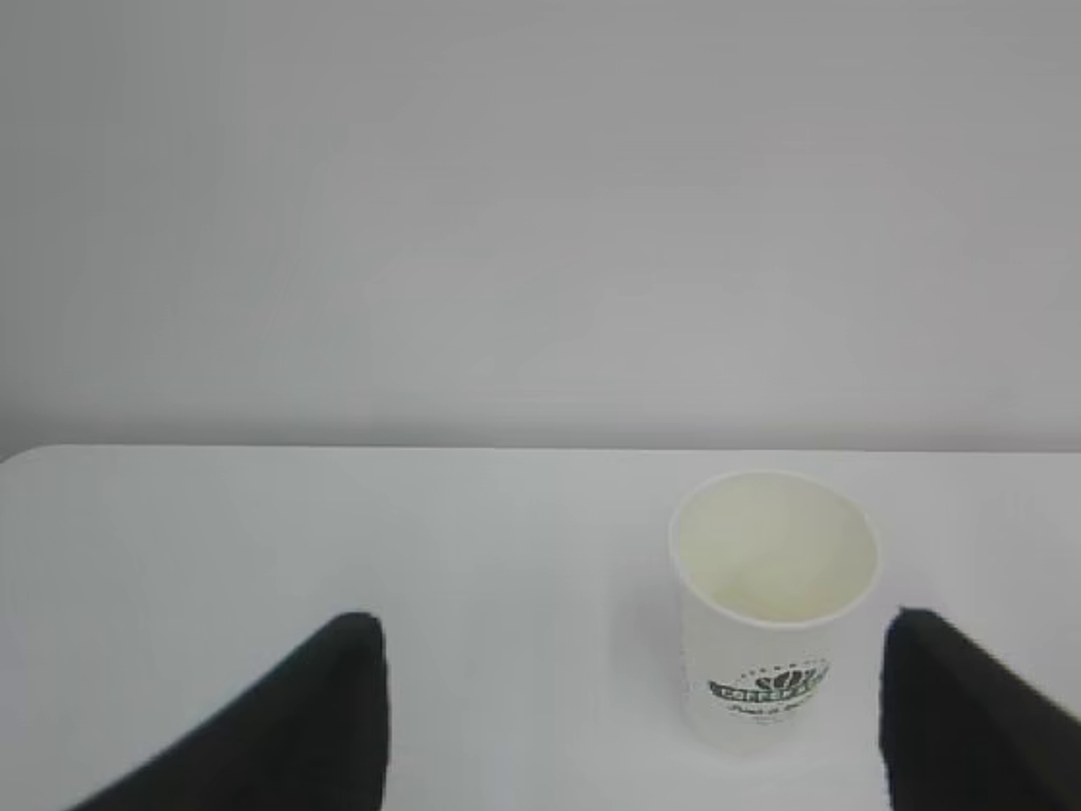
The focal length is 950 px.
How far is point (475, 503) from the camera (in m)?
0.581
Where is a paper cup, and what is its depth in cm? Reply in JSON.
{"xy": [775, 555], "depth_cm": 45.4}
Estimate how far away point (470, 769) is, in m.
0.444
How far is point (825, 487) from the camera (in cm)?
42.2
